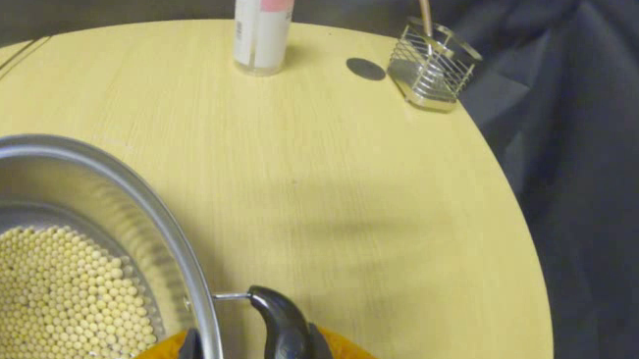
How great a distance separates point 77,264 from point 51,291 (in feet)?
0.11

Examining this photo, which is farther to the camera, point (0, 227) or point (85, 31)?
point (85, 31)

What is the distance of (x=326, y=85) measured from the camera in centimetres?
37.9

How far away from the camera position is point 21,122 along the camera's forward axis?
0.23 meters

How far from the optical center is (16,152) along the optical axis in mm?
127

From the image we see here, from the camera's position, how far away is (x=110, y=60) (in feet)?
1.06

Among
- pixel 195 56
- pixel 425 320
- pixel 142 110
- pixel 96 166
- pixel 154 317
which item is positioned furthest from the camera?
pixel 195 56

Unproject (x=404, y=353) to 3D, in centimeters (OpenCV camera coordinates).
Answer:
(7.5, 14.8, 20.5)

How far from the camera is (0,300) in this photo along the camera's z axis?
0.411ft

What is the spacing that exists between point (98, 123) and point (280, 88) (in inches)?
8.06

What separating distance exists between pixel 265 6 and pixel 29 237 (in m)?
0.32

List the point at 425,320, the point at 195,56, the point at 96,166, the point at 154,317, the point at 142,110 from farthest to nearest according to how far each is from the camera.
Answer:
the point at 195,56 > the point at 142,110 > the point at 425,320 > the point at 154,317 > the point at 96,166

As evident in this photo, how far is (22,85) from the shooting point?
0.26m

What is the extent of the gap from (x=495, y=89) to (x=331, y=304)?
72.6 centimetres

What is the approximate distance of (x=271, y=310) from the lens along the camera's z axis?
12.7 cm

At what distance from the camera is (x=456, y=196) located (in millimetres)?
325

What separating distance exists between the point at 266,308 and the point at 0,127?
37.4 cm

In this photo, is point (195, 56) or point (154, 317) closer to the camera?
point (154, 317)

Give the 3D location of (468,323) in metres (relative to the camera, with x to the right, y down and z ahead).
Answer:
(0.144, 0.138, 0.237)

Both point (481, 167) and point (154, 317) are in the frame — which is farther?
point (481, 167)

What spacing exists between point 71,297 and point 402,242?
10.64 inches

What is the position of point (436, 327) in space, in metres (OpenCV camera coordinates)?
(0.105, 0.133, 0.226)

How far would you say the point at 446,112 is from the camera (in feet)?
1.39
